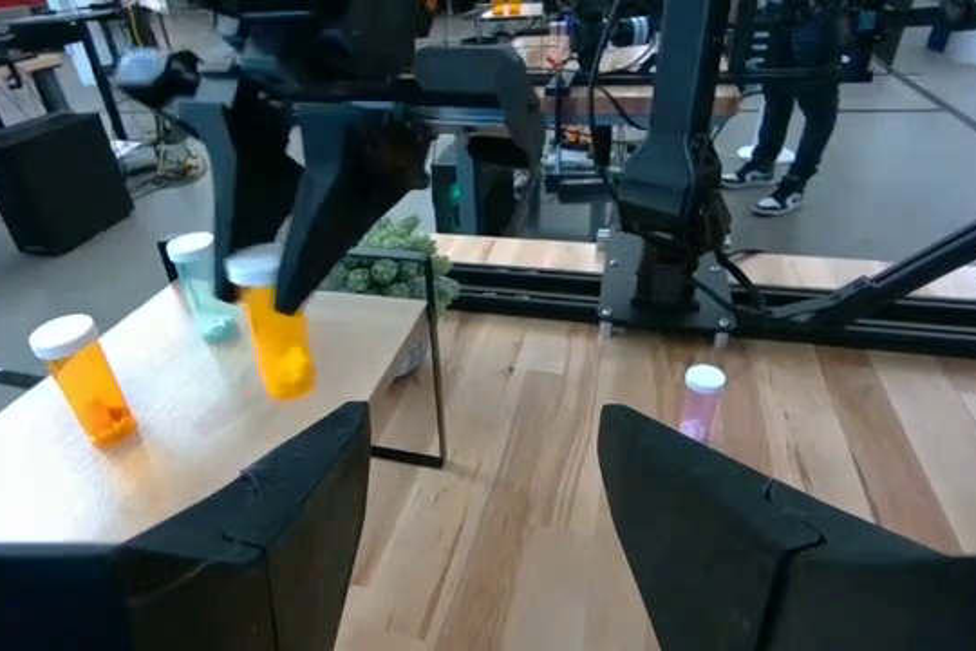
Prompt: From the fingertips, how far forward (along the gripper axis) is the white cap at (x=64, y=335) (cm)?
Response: 14.8 cm

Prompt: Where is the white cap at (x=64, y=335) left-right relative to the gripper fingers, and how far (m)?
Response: Left by 0.182 m

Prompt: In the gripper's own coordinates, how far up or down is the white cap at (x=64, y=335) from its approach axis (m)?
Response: Down by 0.036 m

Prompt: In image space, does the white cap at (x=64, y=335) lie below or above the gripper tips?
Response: Above

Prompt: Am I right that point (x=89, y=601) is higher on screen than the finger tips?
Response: No

